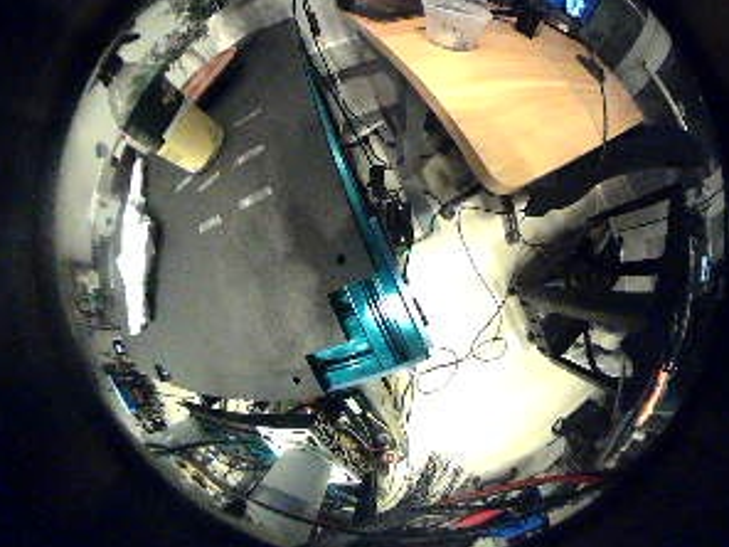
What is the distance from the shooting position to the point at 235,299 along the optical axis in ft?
0.584

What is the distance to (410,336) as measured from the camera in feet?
0.541

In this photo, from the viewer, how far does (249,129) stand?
0.176 m

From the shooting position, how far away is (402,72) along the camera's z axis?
0.164 metres

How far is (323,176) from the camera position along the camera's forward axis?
0.157 metres

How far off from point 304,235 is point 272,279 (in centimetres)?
5.2

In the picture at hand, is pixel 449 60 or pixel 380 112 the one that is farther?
pixel 380 112

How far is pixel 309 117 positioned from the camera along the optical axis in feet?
0.525

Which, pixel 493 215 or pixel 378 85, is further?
pixel 493 215

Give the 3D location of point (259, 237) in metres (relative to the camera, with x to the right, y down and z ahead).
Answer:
(-0.105, -0.030, 0.171)

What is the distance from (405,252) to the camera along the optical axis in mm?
850

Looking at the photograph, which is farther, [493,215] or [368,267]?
[493,215]

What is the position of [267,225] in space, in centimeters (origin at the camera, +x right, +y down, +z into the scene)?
(-9.7, -4.2, 16.9)

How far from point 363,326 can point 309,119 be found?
0.741ft

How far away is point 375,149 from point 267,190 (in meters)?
0.962

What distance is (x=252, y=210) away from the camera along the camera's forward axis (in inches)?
6.79

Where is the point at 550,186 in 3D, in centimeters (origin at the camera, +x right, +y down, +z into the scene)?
(40.5, -16.6, 24.4)

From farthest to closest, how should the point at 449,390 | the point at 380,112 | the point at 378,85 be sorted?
the point at 449,390
the point at 380,112
the point at 378,85

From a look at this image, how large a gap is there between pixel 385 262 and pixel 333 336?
0.078m

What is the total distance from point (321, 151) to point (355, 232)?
3.68 inches

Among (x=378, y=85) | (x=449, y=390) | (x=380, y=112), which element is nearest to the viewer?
(x=378, y=85)

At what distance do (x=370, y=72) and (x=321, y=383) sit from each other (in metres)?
1.022

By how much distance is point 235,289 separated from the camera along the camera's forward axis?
0.178 metres
